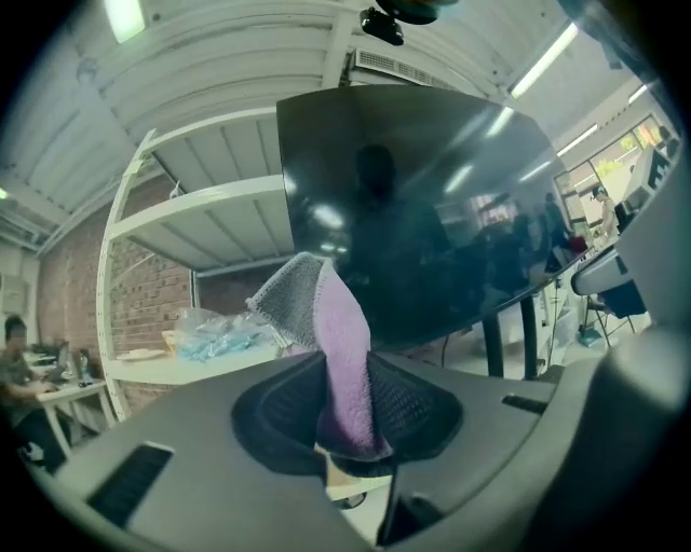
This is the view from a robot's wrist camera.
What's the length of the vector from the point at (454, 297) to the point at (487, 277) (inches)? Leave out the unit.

4

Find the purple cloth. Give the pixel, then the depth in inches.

(343, 368), 4in

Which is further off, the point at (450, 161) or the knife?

not visible

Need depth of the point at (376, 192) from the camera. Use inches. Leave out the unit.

12

